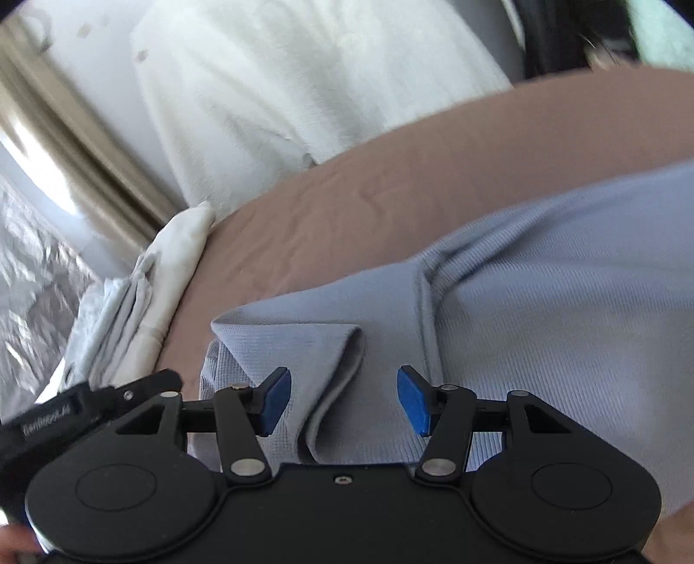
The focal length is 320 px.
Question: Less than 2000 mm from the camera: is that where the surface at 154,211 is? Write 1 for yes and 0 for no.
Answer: 1

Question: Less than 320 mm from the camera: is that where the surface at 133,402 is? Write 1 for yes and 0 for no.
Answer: 1

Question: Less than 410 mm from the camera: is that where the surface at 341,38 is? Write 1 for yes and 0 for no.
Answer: 0

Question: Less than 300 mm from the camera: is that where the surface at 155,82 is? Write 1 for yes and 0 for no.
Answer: 0

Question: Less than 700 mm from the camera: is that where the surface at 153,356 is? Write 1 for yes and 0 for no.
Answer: 1

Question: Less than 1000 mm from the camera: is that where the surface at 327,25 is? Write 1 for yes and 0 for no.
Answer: 1

